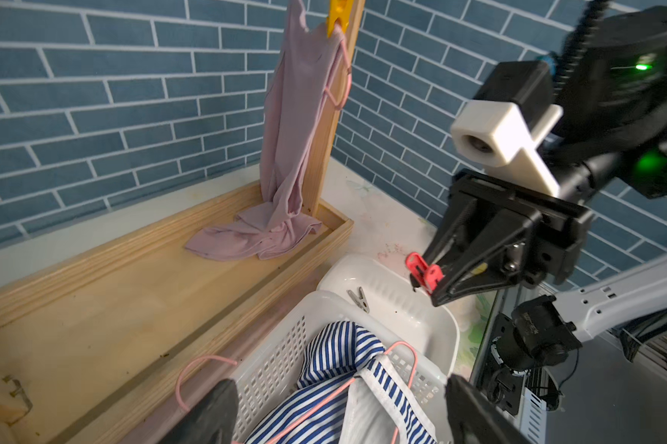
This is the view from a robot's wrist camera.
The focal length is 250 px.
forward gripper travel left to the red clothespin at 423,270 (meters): 0.098
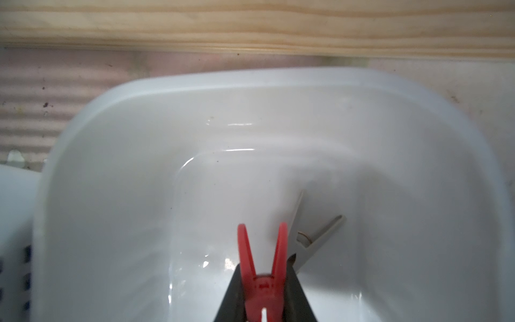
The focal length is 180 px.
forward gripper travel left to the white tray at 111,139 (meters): 0.010
